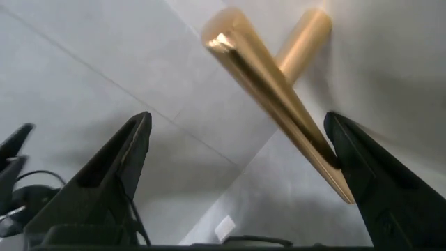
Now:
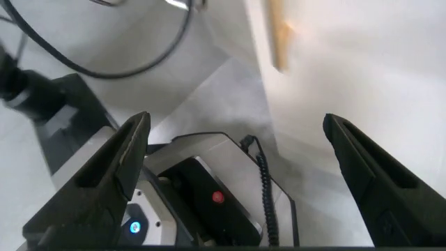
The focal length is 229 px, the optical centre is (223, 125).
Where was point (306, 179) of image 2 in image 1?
out of view
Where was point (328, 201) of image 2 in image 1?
out of view
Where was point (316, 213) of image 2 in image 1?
out of view
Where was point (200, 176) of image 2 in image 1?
out of view
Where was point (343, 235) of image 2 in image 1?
out of view
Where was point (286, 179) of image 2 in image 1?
out of view
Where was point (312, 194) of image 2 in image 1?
out of view
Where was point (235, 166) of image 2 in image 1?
out of view
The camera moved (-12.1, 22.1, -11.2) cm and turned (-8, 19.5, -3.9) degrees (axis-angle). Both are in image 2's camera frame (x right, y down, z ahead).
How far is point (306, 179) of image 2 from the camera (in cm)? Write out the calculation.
In image 1: out of view, so can't triangulate
Estimated depth ≈ 71.3 cm
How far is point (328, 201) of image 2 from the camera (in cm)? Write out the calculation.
In image 1: out of view, so can't triangulate
Estimated depth ≈ 66.5 cm
